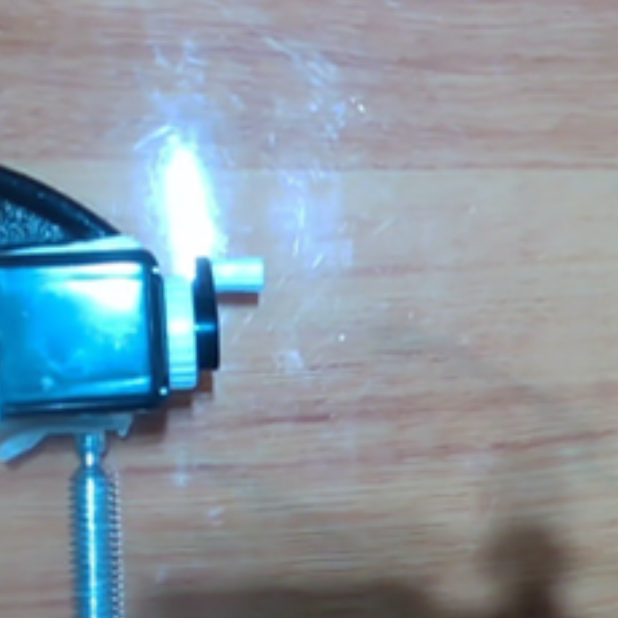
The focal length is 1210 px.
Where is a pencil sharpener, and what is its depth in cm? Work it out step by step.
Pixel: (84, 331)
Edge pixels: (100, 241), (112, 417)
Apparent size = √((112 − 100)² + (417 − 241)²) = 176 px
Real size ≈ 4.9 cm
Distance = focal length × real size / apparent size = 1210 × 4.9 / 176 = 33.7 cm
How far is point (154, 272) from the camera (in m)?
0.334
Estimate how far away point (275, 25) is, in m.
0.404
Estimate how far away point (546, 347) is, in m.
0.412
